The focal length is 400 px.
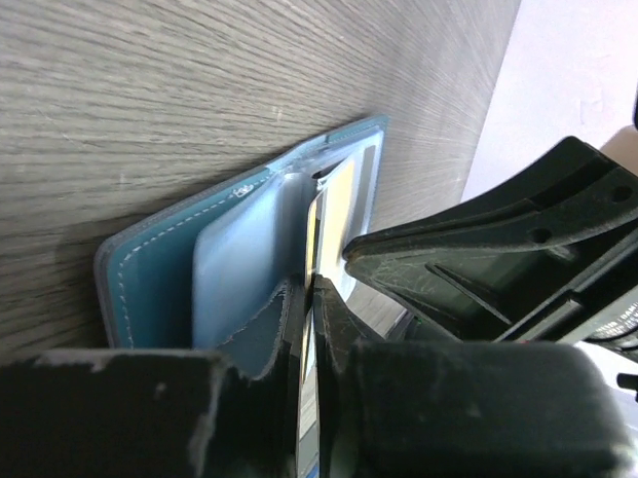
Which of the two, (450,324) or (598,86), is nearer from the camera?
(450,324)

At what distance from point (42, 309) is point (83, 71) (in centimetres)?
4.4

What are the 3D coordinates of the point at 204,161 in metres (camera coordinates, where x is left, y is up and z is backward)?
(0.029, 0.020, -0.103)

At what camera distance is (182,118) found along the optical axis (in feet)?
0.30

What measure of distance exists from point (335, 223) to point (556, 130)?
62.5 centimetres

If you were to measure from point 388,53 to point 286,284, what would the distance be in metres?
0.13

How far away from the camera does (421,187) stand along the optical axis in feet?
1.17

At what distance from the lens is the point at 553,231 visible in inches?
6.29

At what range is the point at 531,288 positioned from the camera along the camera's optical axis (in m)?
0.18

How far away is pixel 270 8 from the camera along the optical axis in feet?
0.35

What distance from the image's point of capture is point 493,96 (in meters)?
0.67

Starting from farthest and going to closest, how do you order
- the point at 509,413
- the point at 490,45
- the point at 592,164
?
1. the point at 490,45
2. the point at 592,164
3. the point at 509,413

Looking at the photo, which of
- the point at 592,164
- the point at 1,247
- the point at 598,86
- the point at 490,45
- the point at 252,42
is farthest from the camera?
the point at 598,86

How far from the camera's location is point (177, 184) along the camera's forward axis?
0.316 feet

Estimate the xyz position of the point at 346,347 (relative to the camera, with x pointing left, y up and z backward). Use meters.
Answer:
(-0.006, -0.022, -0.082)

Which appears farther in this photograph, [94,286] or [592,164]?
[592,164]

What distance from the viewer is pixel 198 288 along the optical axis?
0.326 feet

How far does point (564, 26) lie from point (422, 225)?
0.63 m

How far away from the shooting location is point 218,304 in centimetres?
10.9

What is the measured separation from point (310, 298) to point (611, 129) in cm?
67.4

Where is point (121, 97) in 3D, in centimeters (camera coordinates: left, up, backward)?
(3.8, 2.7, -7.7)

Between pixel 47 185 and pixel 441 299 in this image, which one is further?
pixel 441 299

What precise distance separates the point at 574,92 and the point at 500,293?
588 millimetres
